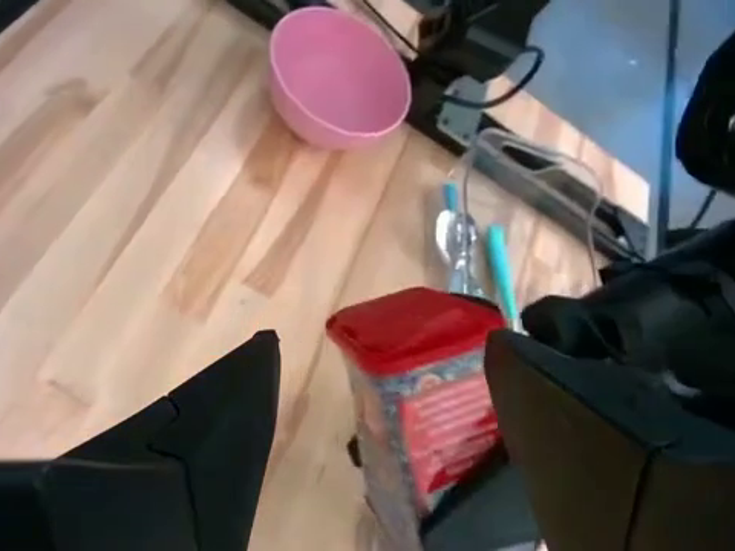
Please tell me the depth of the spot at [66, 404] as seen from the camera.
Roughly 13.8 in.

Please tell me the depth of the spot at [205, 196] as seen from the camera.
Roughly 17.7 in.

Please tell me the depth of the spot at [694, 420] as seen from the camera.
Roughly 2.8 in.

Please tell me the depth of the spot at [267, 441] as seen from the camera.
Roughly 3.6 in.

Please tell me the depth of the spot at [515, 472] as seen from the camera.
Roughly 5.6 in.

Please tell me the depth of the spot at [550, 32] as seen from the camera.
Roughly 98.4 in.

